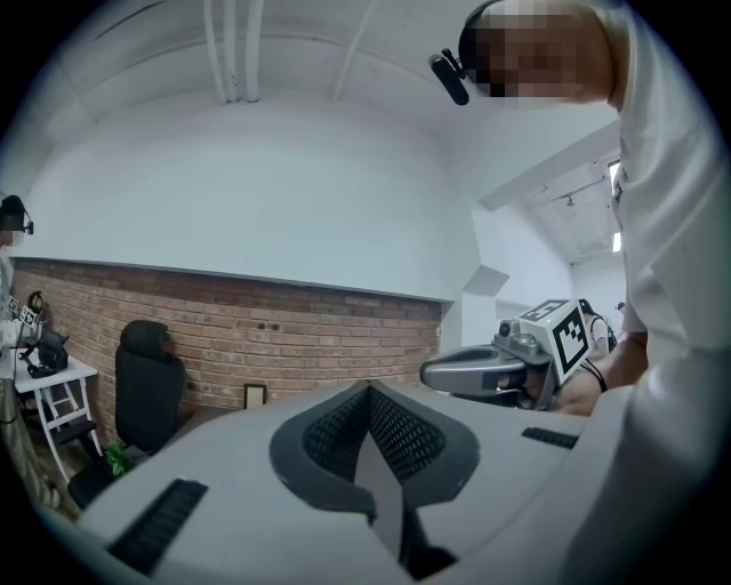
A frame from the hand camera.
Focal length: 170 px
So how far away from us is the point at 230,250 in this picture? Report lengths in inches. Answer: 26.7
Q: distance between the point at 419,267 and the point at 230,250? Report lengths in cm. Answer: 102.0
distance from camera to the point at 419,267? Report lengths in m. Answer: 1.010
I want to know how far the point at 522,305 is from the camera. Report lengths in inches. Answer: 54.9
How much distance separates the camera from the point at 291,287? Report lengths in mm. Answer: 887
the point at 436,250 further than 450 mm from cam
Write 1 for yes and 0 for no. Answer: 1
